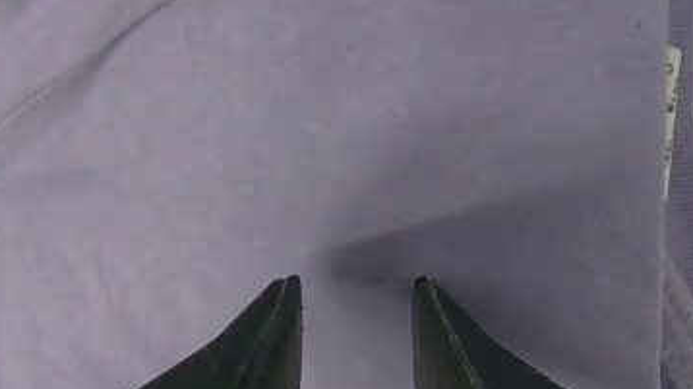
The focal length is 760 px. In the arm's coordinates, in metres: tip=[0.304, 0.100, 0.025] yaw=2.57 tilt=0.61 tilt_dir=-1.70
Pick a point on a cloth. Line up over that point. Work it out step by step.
Cloth: at (124, 29)
Spot straight below the gripper: (369, 278)
Gap right in the picture ≈ -0.050 m
Gap up in the picture ≈ 0.050 m
Picture right, in the arm's axes = (cos(yaw), sin(yaw)) = (cos(2.57), sin(2.57)) = (-0.841, 0.541)
Picture up, in the arm's axes = (-sin(yaw), cos(yaw)) = (-0.541, -0.841)
Move = gap right × picture right + gap up × picture up = -0.050 × (-0.841, 0.541) + 0.050 × (-0.541, -0.841) = (0.015, -0.069) m
New position = tip + move = (0.304, 0.100) + (0.015, -0.069) = (0.319, 0.031) m
Distance to move = √(0.015² + (-0.069)²) = 0.071 m
Already lined up (within 0.02 m)? 0.071 ≥ 0.02, so no
